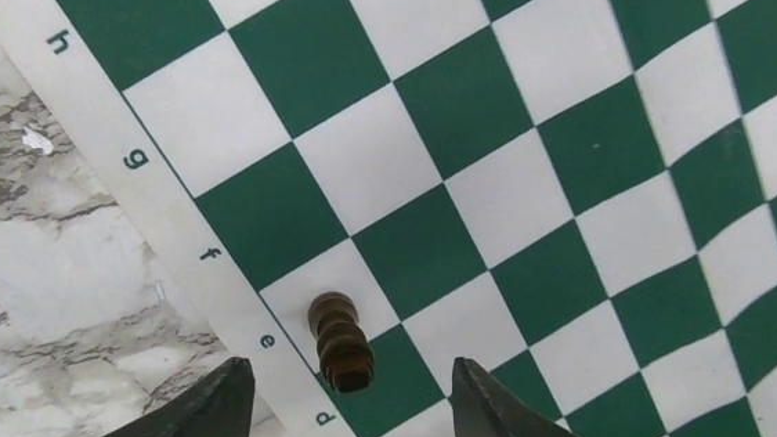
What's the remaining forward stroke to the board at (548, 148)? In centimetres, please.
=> Around 9.1 centimetres forward.
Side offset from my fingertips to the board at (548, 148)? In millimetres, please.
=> Looks like 66 millimetres right.
